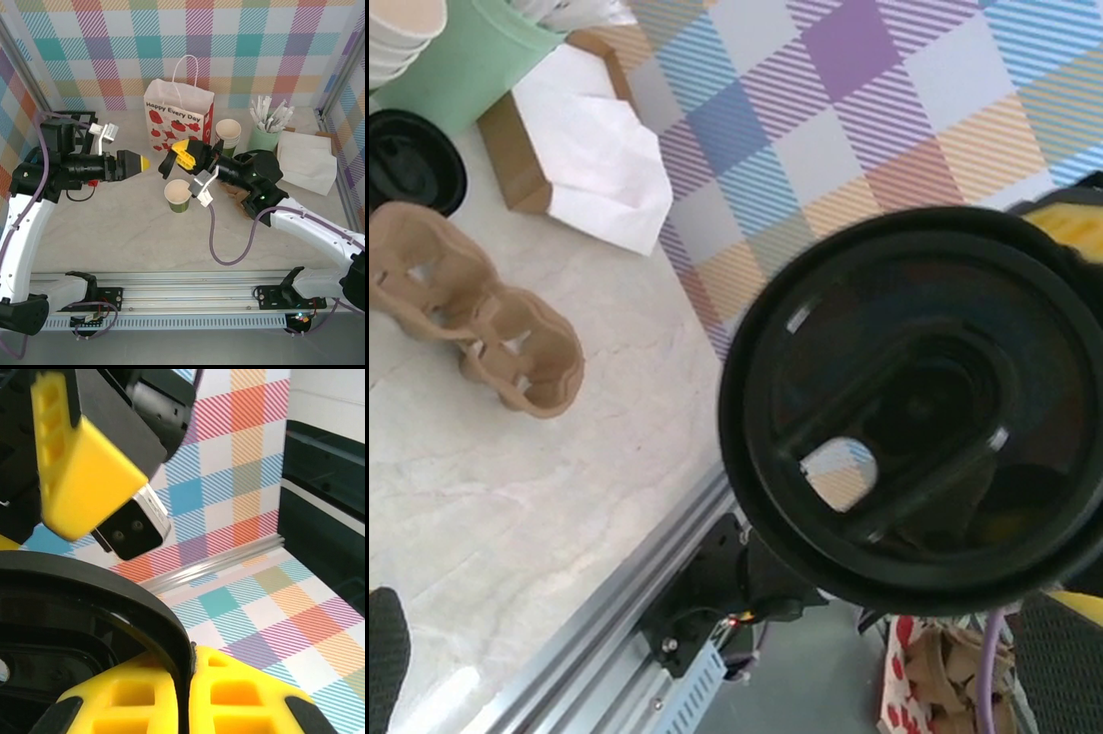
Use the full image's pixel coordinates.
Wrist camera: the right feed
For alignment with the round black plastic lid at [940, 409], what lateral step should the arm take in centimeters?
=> right 5.0
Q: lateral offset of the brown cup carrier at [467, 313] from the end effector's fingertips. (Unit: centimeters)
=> left 18.4
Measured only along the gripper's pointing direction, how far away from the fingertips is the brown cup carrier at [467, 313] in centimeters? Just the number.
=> 39.3
